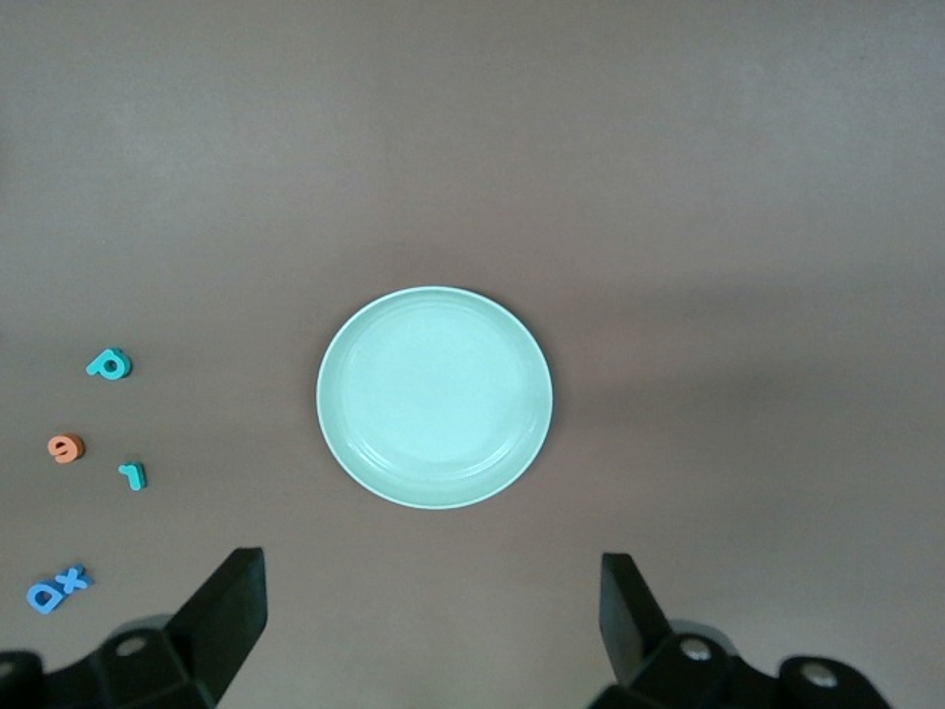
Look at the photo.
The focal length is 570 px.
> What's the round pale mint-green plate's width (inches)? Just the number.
7.8
